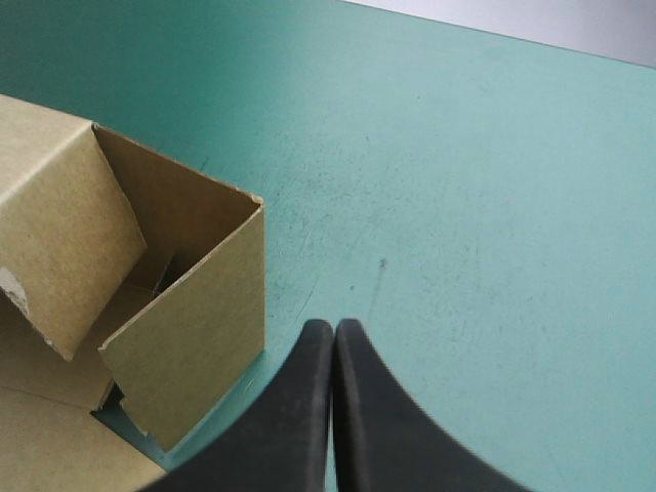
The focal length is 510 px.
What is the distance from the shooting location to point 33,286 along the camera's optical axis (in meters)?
0.289

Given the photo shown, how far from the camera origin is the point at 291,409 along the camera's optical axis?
3.17 inches

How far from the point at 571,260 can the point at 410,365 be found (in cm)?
19.0

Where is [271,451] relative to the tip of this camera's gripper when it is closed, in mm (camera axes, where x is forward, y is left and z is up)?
(-54, 9, 1)

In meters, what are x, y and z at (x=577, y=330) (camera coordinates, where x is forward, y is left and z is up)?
(0.435, -0.214, -0.092)

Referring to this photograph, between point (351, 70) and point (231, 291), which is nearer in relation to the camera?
point (231, 291)

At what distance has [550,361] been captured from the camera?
418 millimetres

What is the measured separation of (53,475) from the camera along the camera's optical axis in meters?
0.341

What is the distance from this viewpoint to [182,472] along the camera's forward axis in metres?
0.062

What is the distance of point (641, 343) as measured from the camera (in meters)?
0.435

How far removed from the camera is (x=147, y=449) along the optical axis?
1.164ft

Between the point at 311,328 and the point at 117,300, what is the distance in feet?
1.124

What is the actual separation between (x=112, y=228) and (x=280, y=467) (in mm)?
299

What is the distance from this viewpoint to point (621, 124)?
57.7 centimetres

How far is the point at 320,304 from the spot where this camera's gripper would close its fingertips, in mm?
305

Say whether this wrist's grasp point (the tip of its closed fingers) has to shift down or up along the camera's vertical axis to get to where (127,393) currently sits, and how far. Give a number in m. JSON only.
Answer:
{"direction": "down", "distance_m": 0.056}

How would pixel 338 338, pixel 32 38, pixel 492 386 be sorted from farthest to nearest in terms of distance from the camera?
1. pixel 32 38
2. pixel 492 386
3. pixel 338 338

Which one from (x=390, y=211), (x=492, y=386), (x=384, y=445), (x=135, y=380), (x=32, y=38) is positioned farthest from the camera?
(x=32, y=38)

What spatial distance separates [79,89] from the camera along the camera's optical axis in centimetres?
52.9

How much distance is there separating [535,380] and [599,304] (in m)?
0.100

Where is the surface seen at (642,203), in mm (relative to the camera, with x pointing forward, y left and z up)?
(517, -319, 19)

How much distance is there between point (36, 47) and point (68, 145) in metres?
0.363

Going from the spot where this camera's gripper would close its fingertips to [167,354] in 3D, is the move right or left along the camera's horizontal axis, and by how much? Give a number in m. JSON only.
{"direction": "left", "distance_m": 0.086}

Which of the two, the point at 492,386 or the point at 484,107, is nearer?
the point at 492,386

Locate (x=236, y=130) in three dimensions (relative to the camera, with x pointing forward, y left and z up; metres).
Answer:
(0.519, 0.093, 0.094)

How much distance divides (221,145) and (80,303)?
225mm

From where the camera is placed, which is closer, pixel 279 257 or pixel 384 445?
pixel 384 445
